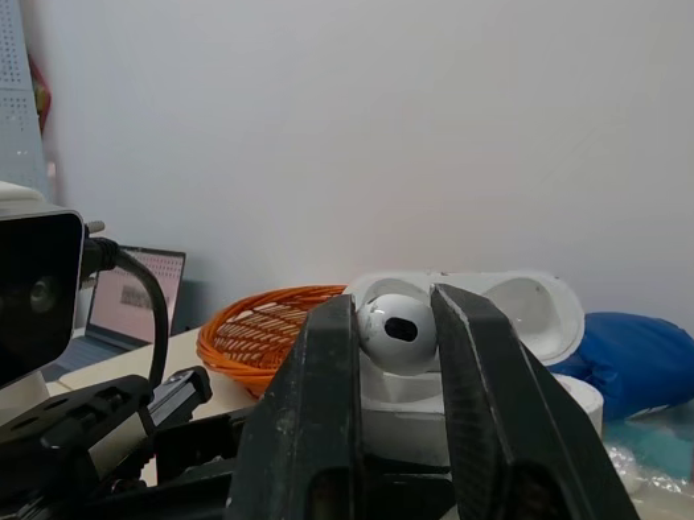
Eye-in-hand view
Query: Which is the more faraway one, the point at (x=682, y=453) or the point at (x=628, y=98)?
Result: The point at (x=628, y=98).
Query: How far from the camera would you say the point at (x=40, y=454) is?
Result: ~11.3 centimeters.
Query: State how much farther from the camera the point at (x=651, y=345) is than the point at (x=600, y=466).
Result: ~40.4 centimeters.
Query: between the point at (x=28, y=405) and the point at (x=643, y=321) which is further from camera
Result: The point at (x=643, y=321).
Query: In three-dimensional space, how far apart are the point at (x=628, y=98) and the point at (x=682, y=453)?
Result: ~35.6 centimeters.
